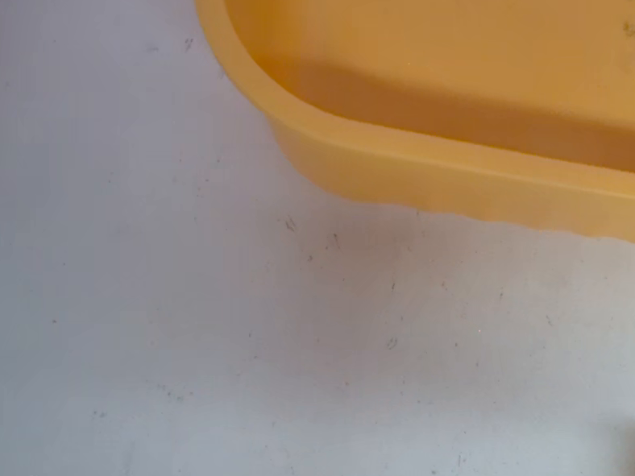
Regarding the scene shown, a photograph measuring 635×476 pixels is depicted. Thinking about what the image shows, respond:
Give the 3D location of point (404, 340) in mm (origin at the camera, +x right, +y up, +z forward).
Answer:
(34, -37, 203)

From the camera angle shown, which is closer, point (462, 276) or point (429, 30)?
point (462, 276)

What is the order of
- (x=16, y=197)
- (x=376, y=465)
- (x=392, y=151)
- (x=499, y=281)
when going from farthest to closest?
(x=16, y=197), (x=499, y=281), (x=376, y=465), (x=392, y=151)

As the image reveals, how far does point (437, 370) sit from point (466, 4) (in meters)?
0.159

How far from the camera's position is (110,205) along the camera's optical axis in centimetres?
22.8

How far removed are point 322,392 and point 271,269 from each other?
48 millimetres

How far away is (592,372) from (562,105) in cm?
11.2

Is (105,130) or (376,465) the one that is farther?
(105,130)

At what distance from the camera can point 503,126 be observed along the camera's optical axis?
0.754 ft

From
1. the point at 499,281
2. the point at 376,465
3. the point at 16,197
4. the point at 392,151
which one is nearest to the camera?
the point at 392,151

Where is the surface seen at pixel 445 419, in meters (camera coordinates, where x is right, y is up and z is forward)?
(0.047, -0.063, 0.191)

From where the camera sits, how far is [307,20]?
252 millimetres

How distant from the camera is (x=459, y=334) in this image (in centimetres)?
20.2

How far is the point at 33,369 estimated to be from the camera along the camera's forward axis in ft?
0.683

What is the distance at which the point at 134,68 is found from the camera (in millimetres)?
249

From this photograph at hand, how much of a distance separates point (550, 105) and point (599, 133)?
0.082 ft

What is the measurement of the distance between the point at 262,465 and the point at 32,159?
13.5 cm

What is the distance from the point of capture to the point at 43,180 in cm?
23.3

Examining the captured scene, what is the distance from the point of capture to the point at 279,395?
0.654 ft

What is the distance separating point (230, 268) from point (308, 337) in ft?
0.124

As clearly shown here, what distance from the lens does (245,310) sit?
21.1 cm

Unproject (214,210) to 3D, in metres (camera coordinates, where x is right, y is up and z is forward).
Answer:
(-0.036, 0.008, 0.226)

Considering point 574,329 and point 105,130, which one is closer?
point 574,329
